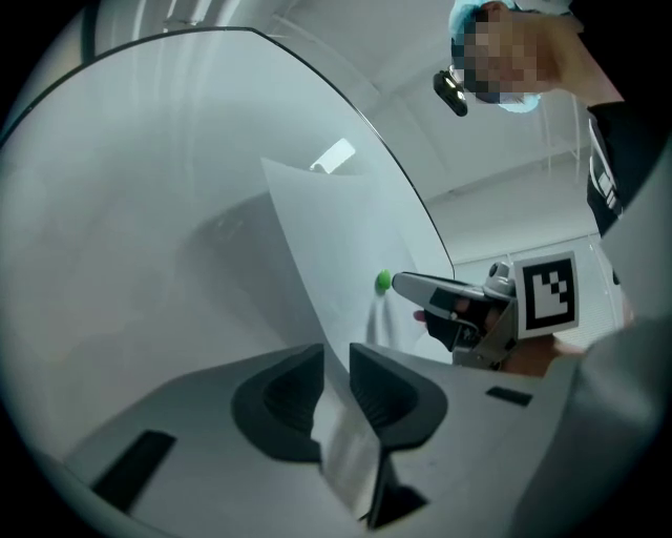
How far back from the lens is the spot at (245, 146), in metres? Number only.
0.117

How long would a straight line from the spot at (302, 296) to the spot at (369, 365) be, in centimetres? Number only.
7.7

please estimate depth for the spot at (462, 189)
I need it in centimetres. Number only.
196.4

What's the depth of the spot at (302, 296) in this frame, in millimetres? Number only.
133

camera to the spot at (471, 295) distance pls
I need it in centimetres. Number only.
13.5

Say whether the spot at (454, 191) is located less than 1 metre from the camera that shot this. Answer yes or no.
No

